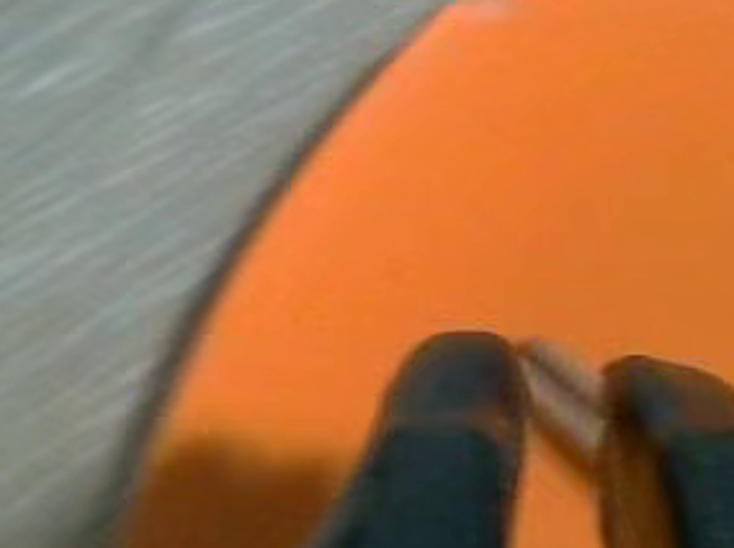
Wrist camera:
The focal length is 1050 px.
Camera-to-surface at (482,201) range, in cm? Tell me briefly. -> 16.9 cm.
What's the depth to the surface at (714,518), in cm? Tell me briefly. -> 6.7 cm.
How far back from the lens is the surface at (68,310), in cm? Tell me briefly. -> 18.9 cm from the camera.
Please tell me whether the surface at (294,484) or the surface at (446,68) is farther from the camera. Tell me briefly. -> The surface at (446,68) sits farther back.
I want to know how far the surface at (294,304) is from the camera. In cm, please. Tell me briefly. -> About 16.7 cm.
